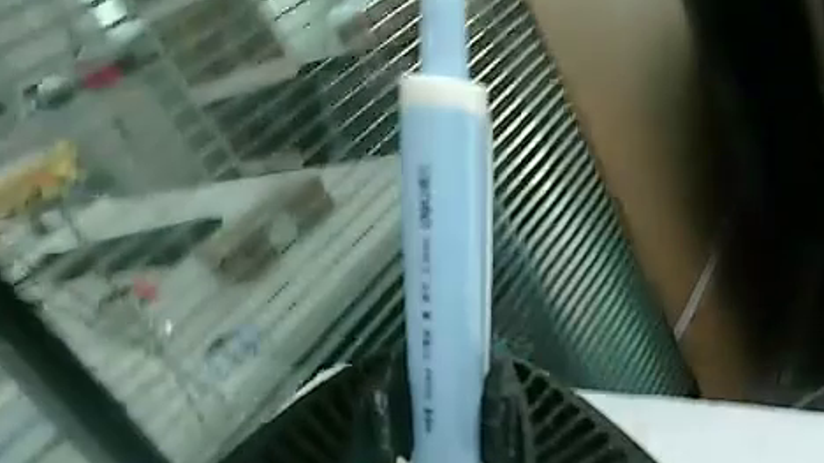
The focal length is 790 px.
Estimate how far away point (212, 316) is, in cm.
78.3
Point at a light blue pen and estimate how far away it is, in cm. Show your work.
Location: (439, 256)
Opposite edges: (407, 328), (489, 325)
Size in the image = √((489 − 407)² + (328 − 325)²) = 82 px
Actual size ≈ 1.4 cm
Distance = focal length × actual size / size in the image = 790 × 1.4 / 82 = 13.5 cm
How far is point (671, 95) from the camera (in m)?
1.54
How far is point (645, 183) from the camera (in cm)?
144.2
